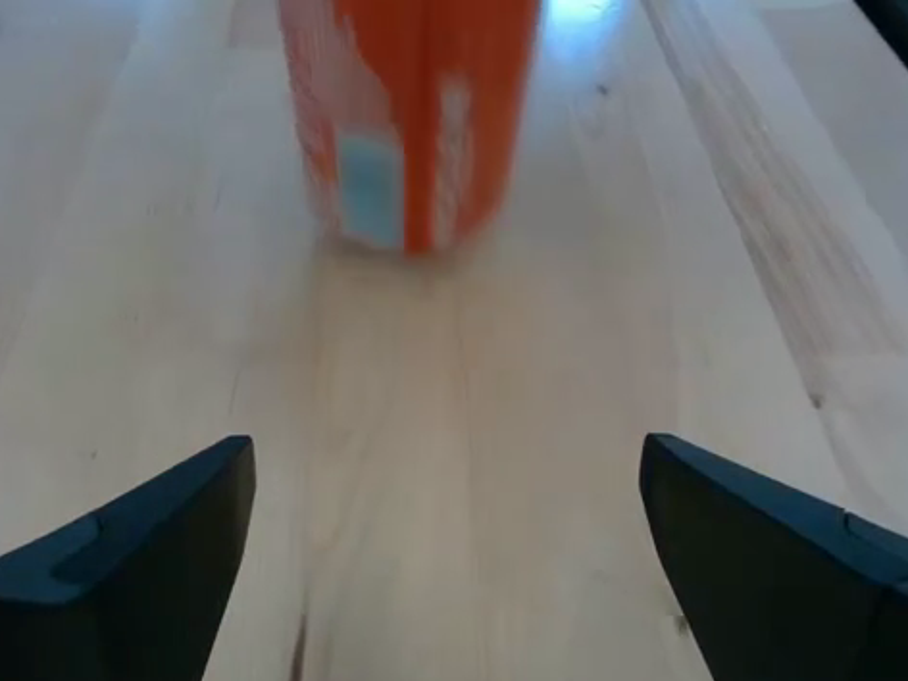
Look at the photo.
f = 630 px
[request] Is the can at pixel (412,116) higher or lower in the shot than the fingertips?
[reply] Higher
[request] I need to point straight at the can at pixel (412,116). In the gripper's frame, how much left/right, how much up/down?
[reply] Left: 0.002 meters; up: 0.058 meters
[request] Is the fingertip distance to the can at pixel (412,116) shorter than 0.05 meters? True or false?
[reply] False
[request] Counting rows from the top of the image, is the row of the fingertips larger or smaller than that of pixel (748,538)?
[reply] Smaller
